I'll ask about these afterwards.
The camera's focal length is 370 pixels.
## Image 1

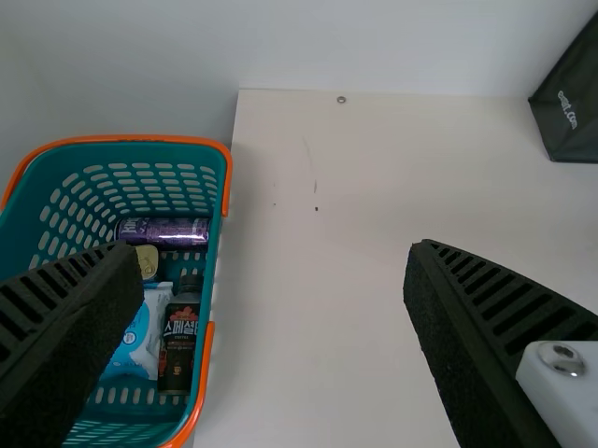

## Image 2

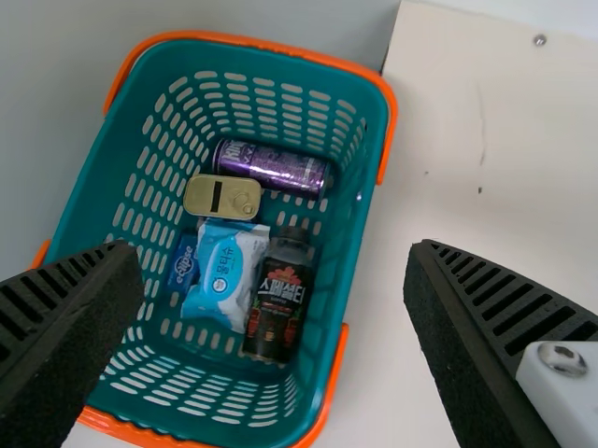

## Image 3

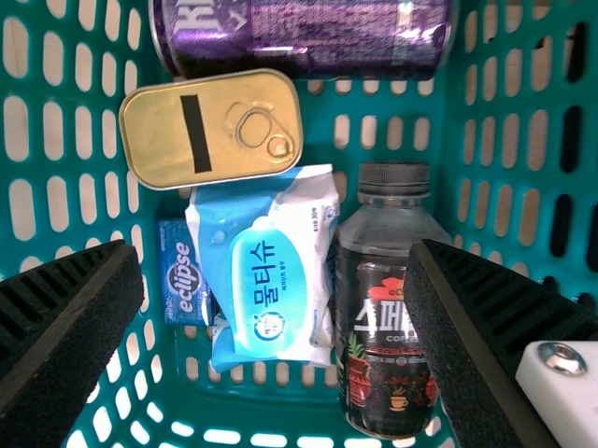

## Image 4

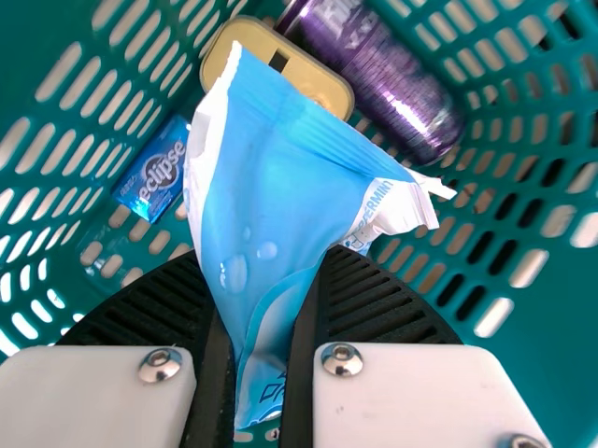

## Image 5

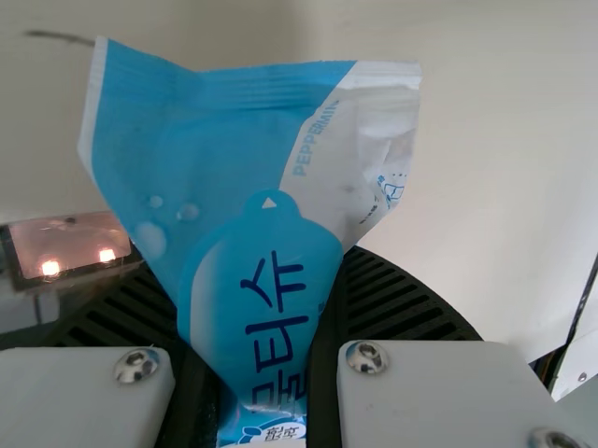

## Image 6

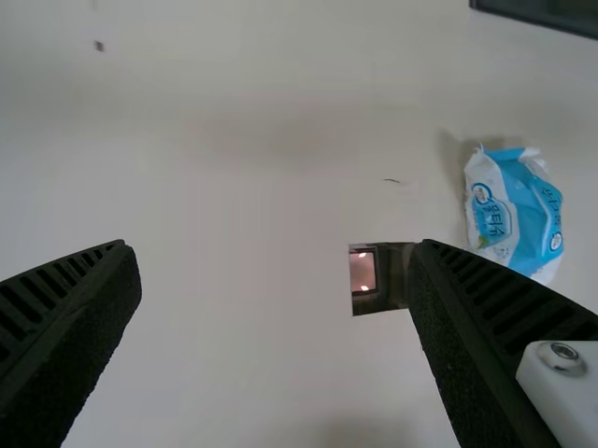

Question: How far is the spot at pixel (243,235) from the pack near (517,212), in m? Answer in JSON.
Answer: {"estimate_m": 0.241}

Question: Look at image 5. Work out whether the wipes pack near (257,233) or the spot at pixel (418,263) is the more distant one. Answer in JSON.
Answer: {"estimate": "spot at pixel (418,263)"}

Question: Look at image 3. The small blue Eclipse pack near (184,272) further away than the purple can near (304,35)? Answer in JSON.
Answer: {"estimate": true}

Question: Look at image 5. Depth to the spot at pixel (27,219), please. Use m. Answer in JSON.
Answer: {"estimate_m": 0.117}

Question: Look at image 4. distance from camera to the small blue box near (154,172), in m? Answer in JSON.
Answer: {"estimate_m": 0.261}

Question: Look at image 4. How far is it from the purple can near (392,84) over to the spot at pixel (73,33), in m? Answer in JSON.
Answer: {"estimate_m": 0.194}

